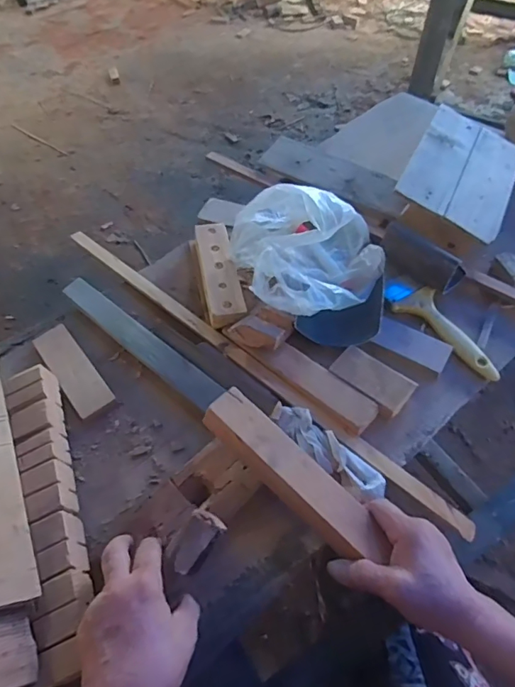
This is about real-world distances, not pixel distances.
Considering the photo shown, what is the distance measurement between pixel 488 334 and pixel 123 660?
1.633 ft

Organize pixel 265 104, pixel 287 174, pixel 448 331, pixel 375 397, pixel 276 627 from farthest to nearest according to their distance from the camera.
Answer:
pixel 265 104, pixel 287 174, pixel 448 331, pixel 375 397, pixel 276 627

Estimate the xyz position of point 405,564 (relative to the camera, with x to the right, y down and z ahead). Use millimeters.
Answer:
(120, 180, 405)

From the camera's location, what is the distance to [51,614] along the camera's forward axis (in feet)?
1.333

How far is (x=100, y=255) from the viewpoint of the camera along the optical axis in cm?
68.3

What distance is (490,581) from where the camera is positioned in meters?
1.068

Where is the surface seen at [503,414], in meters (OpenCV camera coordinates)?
(0.638, 0.184, 1.278)

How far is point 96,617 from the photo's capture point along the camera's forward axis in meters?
0.363

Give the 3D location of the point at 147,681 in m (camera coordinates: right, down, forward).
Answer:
(-0.074, 0.229, 0.339)

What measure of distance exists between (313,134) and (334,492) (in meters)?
1.977

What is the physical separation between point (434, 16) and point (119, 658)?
2.121 meters

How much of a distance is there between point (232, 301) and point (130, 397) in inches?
6.43

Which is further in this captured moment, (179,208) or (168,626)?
(179,208)

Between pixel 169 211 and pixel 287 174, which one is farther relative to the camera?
pixel 169 211

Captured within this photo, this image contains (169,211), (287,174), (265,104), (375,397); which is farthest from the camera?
(265,104)

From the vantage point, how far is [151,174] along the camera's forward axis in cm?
201.1

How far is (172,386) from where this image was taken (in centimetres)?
56.1

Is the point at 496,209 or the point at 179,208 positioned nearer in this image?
the point at 496,209

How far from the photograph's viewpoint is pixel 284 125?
86.41 inches

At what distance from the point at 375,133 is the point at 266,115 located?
1.528m

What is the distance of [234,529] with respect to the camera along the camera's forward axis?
0.467m

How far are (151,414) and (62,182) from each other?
174.3cm

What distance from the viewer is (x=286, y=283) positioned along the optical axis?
0.580 m
